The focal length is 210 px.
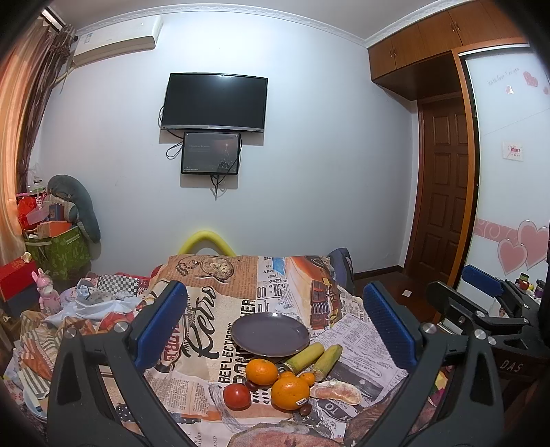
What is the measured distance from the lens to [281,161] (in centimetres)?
154.7

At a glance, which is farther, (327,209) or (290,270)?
(327,209)

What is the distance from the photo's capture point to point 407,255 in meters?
2.076

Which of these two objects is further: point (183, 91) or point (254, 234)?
point (254, 234)

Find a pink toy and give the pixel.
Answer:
(46, 292)

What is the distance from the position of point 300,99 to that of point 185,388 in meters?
1.803

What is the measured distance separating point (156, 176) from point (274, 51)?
4.464 ft

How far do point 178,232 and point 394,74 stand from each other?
228.5cm

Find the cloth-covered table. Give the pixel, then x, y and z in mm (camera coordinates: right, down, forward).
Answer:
(206, 309), at (-191, 245, 528)

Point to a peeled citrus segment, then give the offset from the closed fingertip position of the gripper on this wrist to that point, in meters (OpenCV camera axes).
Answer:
(335, 392), offset (0.114, 0.289, 0.161)

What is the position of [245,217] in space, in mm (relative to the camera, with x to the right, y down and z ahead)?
(-225, -33, 1556)

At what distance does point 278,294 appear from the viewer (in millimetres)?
674

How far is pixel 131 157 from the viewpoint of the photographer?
3.985 ft

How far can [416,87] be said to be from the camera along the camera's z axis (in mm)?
1446

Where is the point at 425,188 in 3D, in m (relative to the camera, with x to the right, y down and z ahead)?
(1.591, -0.350, 1.821)

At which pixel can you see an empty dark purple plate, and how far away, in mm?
[271,334], 489 mm

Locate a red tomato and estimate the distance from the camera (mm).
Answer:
(236, 395), 258 mm

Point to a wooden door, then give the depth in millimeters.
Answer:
(443,193), 1594 millimeters

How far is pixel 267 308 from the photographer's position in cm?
60.5

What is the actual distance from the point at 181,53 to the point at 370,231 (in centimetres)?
231.7

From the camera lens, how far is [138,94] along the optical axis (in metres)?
1.117

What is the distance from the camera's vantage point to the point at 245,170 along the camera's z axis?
1485 mm

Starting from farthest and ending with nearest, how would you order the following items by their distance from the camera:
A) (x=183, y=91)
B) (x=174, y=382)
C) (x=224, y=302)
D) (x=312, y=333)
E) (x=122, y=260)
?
(x=122, y=260), (x=183, y=91), (x=224, y=302), (x=312, y=333), (x=174, y=382)
